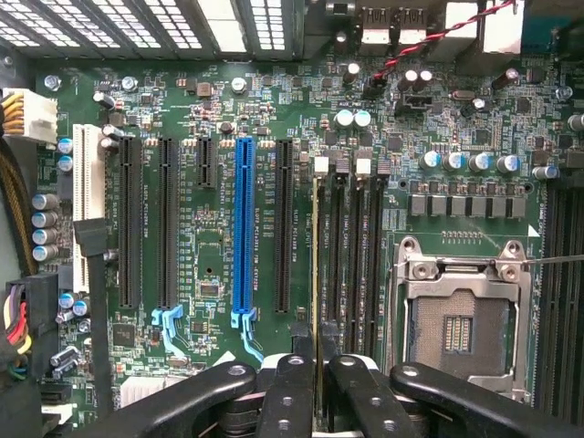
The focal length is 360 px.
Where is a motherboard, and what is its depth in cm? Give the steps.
Location: (270, 196)
Endpoints: (47, 244), (544, 231)
Span in pixels = √((544 − 47)² + (244 − 231)²) = 497 px
Real span ≈ 26.9 cm
Depth = focal length × real span ÷ span in pixels = 360 × 26.9 ÷ 497 = 19.5 cm
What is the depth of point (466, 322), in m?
0.192
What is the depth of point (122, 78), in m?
0.191
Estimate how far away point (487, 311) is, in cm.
19.0
